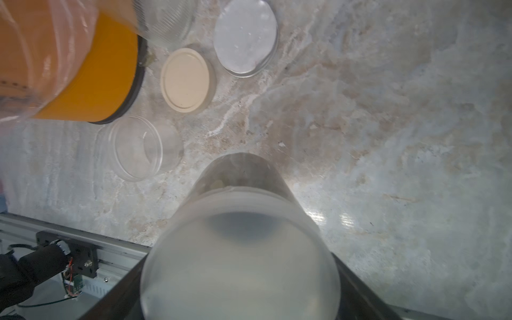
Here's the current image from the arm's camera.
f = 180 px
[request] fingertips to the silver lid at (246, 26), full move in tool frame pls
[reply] left 1 mm, then up 128 mm, then forward 208 mm
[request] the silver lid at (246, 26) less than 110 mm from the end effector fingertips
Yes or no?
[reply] no
